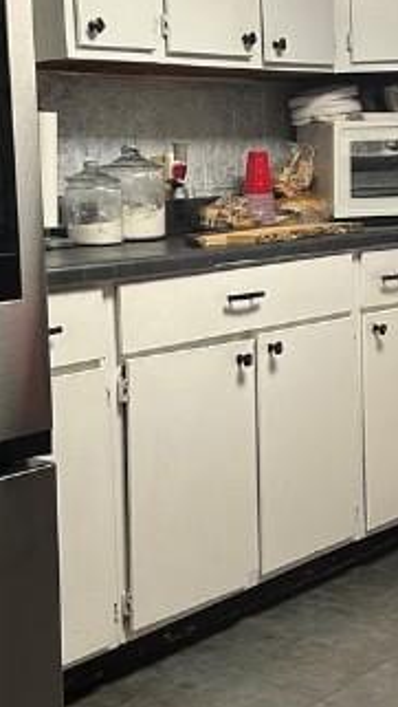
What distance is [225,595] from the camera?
3.07m

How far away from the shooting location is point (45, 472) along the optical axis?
2.13m

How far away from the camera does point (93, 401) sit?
105 inches

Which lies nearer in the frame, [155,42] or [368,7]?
[155,42]

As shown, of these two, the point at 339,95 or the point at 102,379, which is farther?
the point at 339,95

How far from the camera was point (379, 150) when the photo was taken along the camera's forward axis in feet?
12.5

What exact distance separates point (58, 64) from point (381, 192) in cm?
115

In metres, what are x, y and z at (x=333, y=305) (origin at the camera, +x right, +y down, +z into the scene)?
(0.36, -0.13, 3.36)

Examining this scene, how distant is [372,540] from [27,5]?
6.98ft

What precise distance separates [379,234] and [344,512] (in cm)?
77

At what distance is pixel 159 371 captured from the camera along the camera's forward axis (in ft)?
9.30

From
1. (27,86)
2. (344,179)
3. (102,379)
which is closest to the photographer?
(27,86)

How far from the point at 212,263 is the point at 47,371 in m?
0.91

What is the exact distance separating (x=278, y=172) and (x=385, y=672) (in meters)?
1.66

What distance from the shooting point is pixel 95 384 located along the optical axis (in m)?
2.68

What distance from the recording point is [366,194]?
3811 mm

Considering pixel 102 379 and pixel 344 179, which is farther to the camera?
pixel 344 179

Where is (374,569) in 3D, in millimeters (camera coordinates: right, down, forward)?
(501, 612, 3574)

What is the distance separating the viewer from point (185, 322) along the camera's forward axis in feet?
9.49

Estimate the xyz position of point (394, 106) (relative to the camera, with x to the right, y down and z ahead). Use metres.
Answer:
(0.63, -0.79, 4.03)

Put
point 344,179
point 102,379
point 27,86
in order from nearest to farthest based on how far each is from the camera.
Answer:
point 27,86, point 102,379, point 344,179

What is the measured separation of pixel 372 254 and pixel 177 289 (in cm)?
84

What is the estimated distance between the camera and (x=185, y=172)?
3.61m
